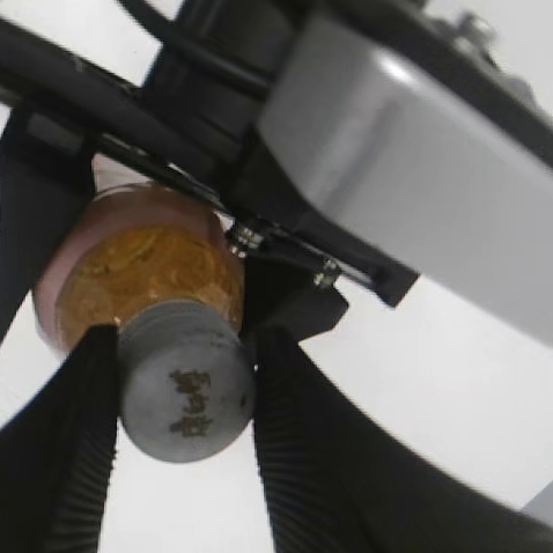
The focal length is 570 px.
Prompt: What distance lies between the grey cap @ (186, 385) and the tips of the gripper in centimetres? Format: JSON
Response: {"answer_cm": 1.0}

